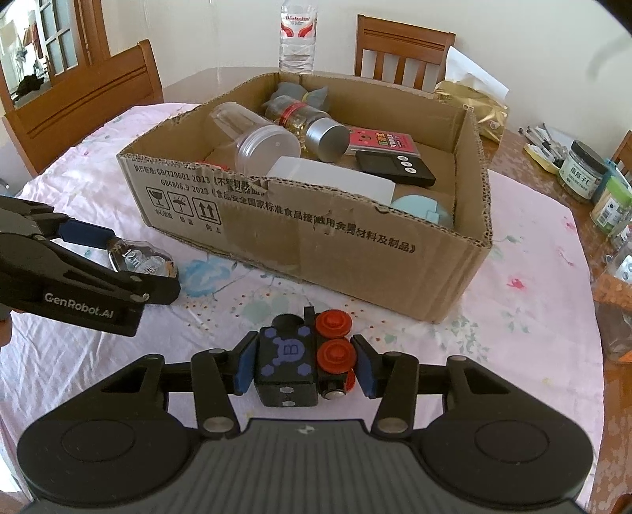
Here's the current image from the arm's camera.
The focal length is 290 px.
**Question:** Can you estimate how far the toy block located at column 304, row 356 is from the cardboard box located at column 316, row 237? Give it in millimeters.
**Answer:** 64 millimetres.

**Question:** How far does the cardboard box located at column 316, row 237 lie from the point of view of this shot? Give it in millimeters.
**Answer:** 157 millimetres.

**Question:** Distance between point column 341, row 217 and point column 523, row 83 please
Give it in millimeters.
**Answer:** 1294 millimetres.

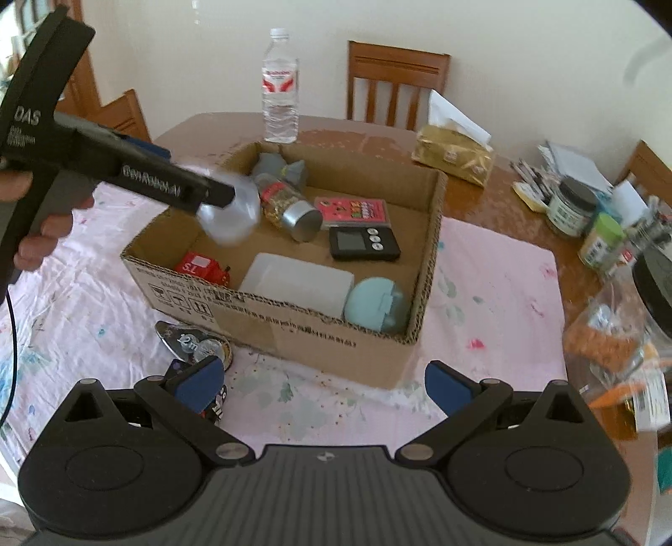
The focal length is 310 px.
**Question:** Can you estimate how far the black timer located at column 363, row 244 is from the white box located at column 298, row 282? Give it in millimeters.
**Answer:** 100 millimetres.

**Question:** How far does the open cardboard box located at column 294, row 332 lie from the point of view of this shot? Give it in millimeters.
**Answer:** 210 millimetres.

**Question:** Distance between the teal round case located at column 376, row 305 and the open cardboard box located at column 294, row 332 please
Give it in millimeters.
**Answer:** 73 millimetres.

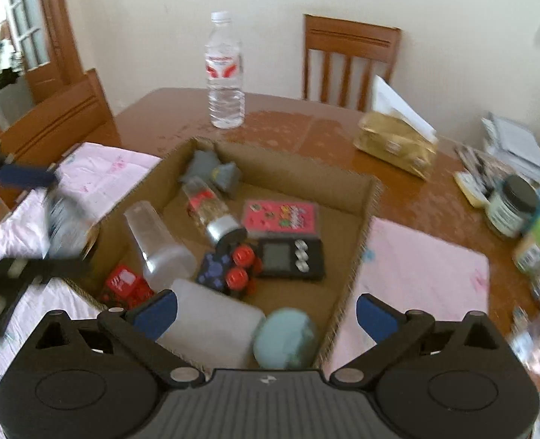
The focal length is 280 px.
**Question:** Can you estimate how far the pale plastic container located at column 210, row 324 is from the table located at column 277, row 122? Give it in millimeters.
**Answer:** 415 millimetres.

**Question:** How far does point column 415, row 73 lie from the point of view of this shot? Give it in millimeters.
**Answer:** 925 millimetres.

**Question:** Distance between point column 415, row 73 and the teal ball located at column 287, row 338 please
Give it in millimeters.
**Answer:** 1164 millimetres.

